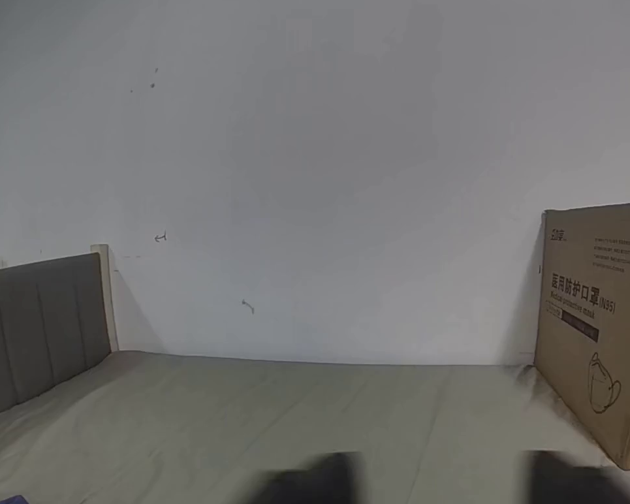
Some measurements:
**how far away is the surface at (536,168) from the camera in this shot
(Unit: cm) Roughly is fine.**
The camera sees the surface at (536,168) at a depth of 97 centimetres.

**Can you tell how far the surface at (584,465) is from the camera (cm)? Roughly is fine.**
Seen from the camera, the surface at (584,465) lies at a depth of 46 centimetres.

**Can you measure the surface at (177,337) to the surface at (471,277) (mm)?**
A string stretched from the surface at (177,337) to the surface at (471,277) would measure 1018 millimetres.

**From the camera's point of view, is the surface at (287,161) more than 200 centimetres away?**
nope

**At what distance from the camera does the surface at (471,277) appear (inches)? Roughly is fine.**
Measured from the camera, the surface at (471,277) is 41 inches away.

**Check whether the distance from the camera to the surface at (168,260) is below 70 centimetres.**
nope

